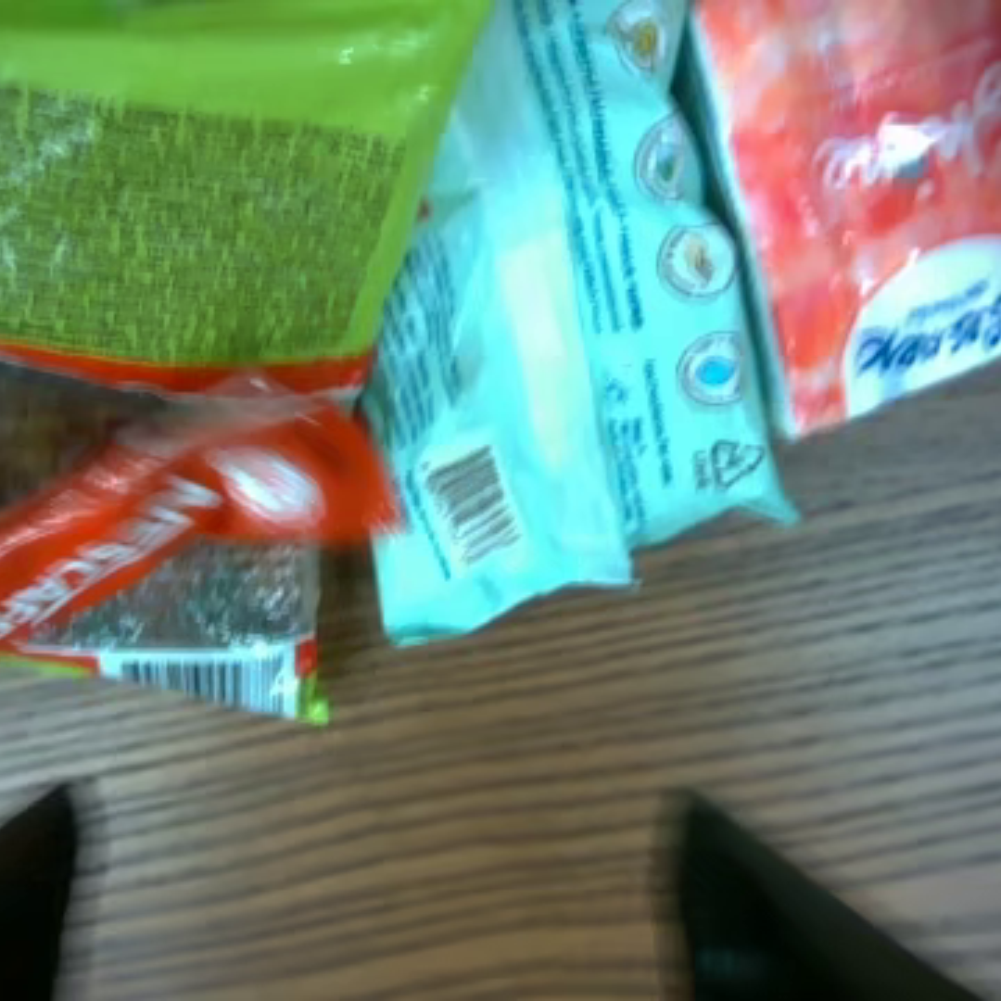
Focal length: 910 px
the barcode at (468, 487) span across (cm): 1.3
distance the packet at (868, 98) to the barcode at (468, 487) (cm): 8.8
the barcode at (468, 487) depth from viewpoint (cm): 17.1
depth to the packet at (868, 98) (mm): 130
